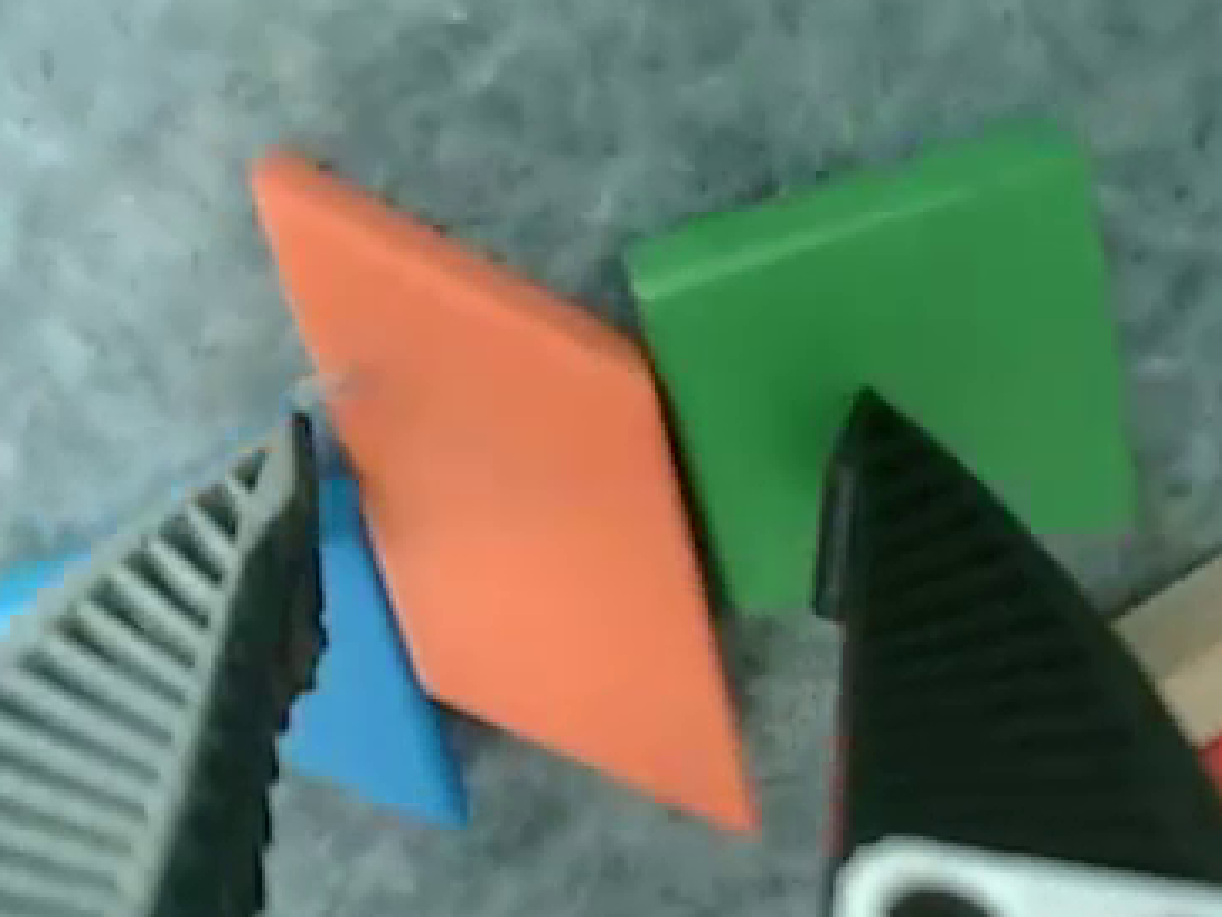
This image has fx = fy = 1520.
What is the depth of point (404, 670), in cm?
11.6
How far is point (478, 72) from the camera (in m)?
0.102
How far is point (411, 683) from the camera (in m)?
0.117
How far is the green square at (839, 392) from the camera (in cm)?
10.1
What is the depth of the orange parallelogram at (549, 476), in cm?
10.7
